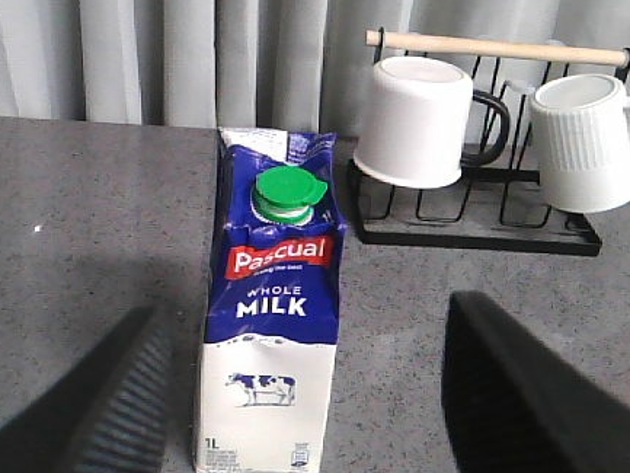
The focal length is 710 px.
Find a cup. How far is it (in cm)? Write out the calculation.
Pixel: (584, 146)
Edge pixels: (595, 75), (607, 208)
Apparent span = sqrt((607 - 595)**2 + (208 - 75)**2) = 134 px
Real span ~ 11.4 cm
Distance from the camera = focal length * real span / apparent span = 710 * 11.4 / 134 = 60.4 cm
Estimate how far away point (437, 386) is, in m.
0.508
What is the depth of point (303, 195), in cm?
34.6
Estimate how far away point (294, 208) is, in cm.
34.9
